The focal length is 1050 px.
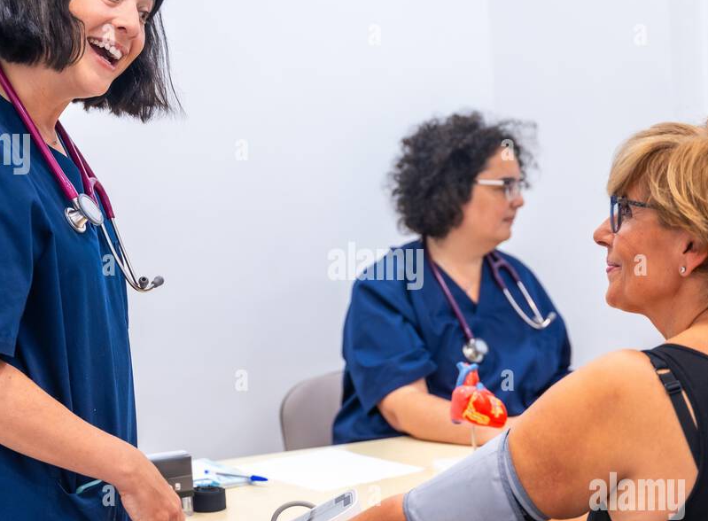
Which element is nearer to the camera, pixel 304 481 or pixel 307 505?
pixel 307 505

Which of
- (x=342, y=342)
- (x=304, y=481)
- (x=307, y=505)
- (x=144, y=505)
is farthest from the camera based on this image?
(x=342, y=342)

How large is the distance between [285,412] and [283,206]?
0.67 m

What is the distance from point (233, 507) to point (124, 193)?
4.22 feet

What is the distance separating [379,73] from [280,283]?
78 cm

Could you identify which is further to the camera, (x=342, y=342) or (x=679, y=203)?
(x=342, y=342)

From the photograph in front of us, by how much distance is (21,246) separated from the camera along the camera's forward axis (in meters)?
1.37

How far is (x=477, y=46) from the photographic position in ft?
12.1

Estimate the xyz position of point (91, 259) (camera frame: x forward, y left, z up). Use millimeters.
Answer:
(1502, 372, 1)

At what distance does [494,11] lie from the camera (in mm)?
3691

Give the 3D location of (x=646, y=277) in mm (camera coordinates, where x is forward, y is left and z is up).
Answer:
(1313, -367, -22)

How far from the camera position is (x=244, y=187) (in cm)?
317

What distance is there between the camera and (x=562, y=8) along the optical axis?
3.39m

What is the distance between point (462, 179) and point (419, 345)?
528 millimetres

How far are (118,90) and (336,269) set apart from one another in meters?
1.60

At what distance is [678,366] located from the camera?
118cm

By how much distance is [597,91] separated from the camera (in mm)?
3271

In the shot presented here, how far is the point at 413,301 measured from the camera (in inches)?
110

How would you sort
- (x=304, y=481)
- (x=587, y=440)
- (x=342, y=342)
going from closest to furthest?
(x=587, y=440) → (x=304, y=481) → (x=342, y=342)

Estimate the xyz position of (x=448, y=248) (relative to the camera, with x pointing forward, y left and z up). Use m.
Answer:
(2.92, -0.26, 0.03)

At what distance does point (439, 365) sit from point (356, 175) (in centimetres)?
89

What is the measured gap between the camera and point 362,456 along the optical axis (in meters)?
2.33

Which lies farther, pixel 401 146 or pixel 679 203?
pixel 401 146
